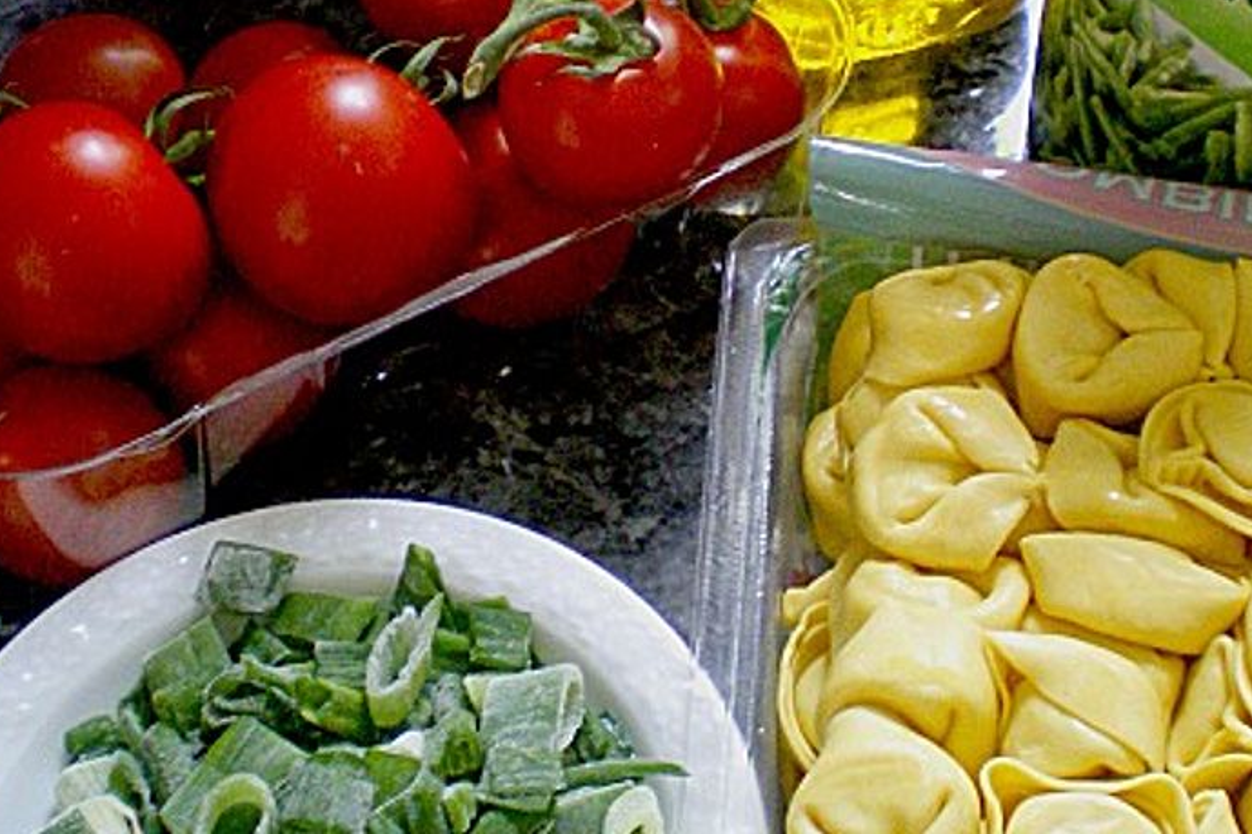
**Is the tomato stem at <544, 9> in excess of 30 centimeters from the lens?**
yes

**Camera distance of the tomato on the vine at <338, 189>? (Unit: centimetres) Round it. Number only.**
58

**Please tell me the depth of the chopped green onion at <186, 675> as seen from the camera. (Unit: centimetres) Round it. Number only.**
57

